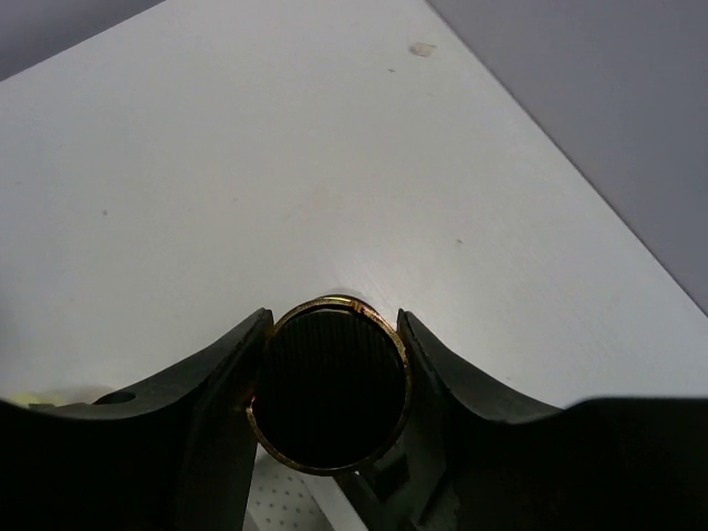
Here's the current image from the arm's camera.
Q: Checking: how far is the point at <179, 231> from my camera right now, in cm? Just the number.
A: 49.7
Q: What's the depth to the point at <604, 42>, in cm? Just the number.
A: 39.2
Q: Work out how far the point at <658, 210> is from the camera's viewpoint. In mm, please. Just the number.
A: 437
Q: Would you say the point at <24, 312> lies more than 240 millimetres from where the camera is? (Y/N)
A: Y
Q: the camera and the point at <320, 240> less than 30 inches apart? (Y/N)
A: Y
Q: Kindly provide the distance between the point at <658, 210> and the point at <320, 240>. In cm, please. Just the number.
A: 35.4
